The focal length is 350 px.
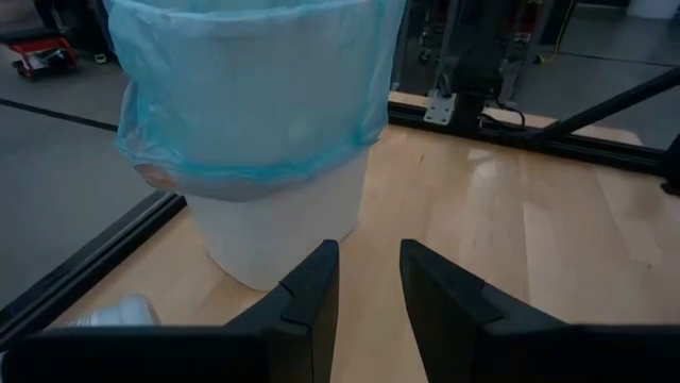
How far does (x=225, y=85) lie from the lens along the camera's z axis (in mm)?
230

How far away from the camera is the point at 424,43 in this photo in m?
3.365

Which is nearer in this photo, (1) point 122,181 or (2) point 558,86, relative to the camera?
(1) point 122,181

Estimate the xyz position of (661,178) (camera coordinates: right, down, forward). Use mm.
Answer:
(565, -29, 603)

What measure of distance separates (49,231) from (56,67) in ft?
7.632

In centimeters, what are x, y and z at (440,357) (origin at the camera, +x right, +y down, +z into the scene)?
(2.2, 3.6, 7.6)

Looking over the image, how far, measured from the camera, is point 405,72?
326.6 cm

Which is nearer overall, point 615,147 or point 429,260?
point 429,260

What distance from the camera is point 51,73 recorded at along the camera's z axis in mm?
3005

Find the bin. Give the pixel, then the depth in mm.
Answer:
(287,230), 344 mm

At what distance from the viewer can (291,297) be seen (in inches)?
2.64

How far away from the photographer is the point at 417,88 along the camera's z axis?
116.56 inches

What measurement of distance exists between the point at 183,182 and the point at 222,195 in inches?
1.23

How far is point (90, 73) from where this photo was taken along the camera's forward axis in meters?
3.039

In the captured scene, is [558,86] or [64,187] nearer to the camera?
[64,187]

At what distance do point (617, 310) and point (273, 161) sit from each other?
412mm

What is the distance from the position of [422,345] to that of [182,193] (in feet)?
0.819

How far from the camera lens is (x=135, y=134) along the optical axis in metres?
0.290
